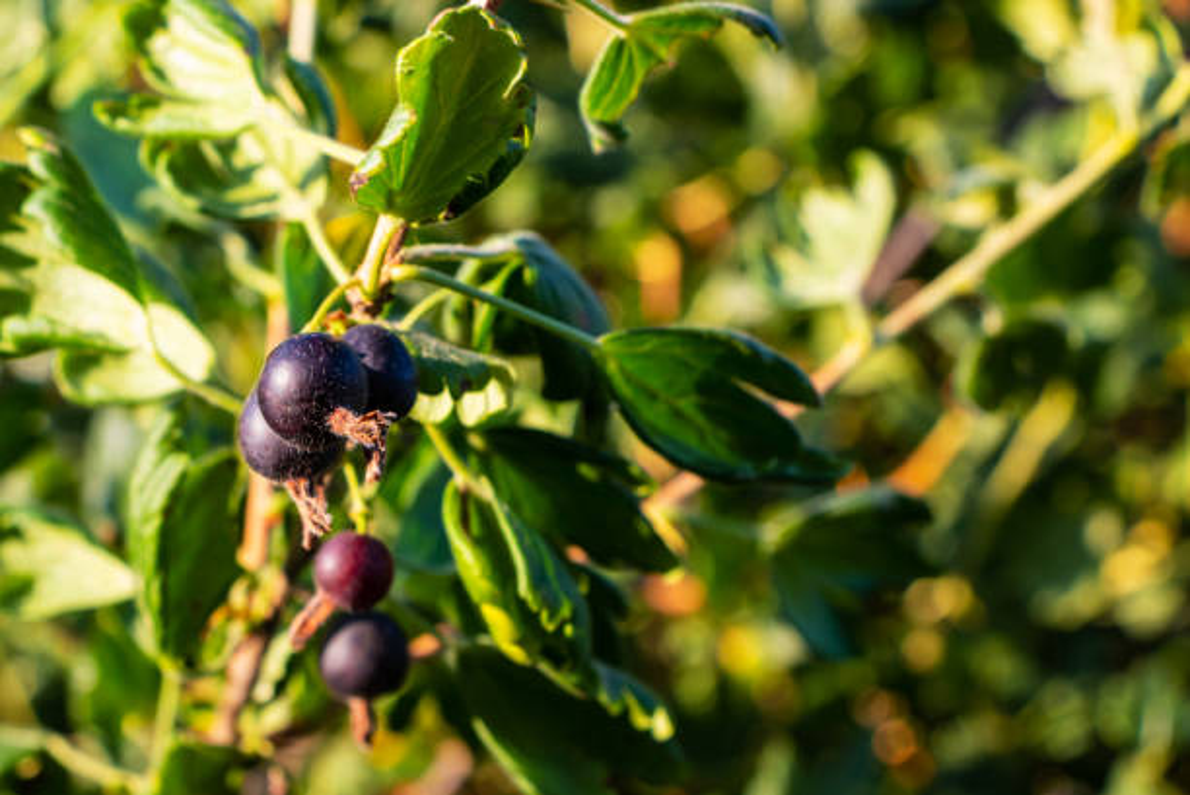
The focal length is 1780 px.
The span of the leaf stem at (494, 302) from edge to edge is 0.1 centimeters.
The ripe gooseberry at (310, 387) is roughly 1.1 centimeters across.
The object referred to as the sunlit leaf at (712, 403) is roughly 3.4 centimeters long.
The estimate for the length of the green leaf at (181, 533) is 3.1 centimeters.
